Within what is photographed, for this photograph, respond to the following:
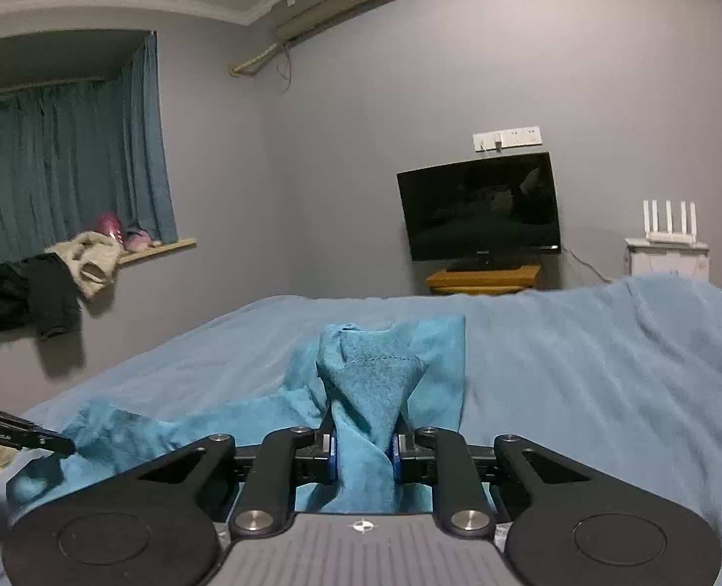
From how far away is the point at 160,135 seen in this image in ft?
6.595

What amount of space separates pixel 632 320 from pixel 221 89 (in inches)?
111.80

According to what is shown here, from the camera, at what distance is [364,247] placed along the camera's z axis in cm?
225.6

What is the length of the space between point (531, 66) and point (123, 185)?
246.1 cm

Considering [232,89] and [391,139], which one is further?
[232,89]

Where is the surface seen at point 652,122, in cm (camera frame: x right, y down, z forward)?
(132.9, -83.4, 118.6)

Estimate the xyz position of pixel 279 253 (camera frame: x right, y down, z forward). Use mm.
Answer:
(-588, -291, 2651)

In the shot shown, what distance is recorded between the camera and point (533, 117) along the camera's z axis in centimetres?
153.4

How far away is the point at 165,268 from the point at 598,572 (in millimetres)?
2263

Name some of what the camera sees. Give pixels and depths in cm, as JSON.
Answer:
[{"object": "wooden stand", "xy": [484, 280], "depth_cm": 155.8}, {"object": "dark TV", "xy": [479, 208], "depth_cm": 162.5}, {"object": "white router", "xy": [667, 223], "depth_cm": 125.4}]

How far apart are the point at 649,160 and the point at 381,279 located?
64.93 inches

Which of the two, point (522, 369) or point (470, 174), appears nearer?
point (522, 369)

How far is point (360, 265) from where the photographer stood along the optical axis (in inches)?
90.88

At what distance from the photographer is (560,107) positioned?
1.442 m

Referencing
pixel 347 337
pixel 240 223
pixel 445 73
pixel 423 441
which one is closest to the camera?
pixel 423 441

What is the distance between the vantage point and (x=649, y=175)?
1263mm

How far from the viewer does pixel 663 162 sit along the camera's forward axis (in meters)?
1.201

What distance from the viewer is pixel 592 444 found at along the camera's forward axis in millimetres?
343
